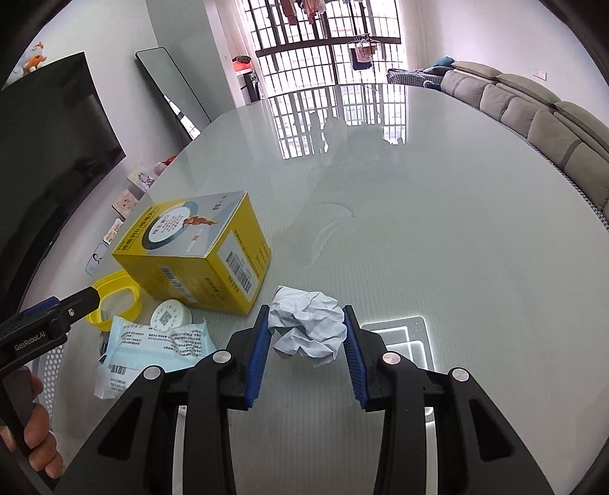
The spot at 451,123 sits 14.5 in from the camera.
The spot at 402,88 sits 25.2 in from the camera.
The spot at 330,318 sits 4.1 in from the camera.
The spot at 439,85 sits 69.4 in from the camera.
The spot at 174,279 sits 5.8 in from the camera.
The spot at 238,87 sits 70.9 in from the camera.
